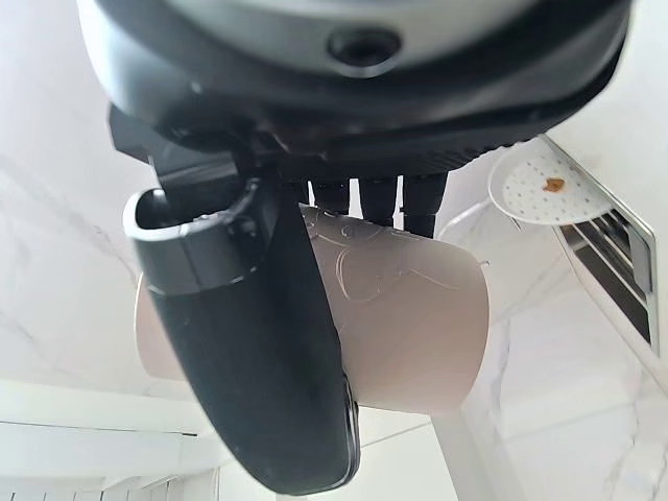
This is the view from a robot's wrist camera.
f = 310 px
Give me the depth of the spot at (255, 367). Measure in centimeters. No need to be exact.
The spot at (255, 367) lies at roughly 7 cm from the camera.
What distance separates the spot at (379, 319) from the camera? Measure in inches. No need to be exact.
The range from the camera to the spot at (379, 319) is 4 in.
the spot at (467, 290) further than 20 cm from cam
No
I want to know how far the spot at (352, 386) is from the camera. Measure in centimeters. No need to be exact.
The spot at (352, 386) lies at roughly 9 cm from the camera.
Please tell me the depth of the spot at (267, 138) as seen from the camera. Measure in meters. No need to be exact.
Along the camera's viewing axis, the spot at (267, 138) is 0.05 m out.
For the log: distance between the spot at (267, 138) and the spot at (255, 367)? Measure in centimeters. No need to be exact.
Taking depth into account, the spot at (267, 138) and the spot at (255, 367) are 5 cm apart.
